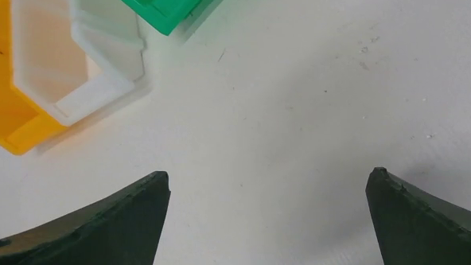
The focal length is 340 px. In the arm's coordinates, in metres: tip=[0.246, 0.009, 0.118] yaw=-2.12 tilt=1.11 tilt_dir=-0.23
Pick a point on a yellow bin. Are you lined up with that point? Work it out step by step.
Yellow bin: pixel (10, 119)
Going straight down, the gripper lands at: (349, 174)
Offset right in the image ≈ -0.437 m
Offset up in the image ≈ 0.072 m
Image right, in the arm's axes = (cos(yaw), sin(yaw)) = (cos(-2.12), sin(-2.12)) = (-0.522, -0.853)
Image up, in the arm's axes = (-sin(yaw), cos(yaw)) = (0.853, -0.522)
Move = offset right × image right + offset up × image up = -0.437 × (-0.522, -0.853) + 0.072 × (0.853, -0.522) = (0.290, 0.335) m
Target = tip + move = (0.246, 0.009) + (0.290, 0.335) = (0.536, 0.344) m
Length of the move = √(0.290² + 0.335²) = 0.443 m
Lined up (within 0.02 m)? 0.443 ≥ 0.02, so no
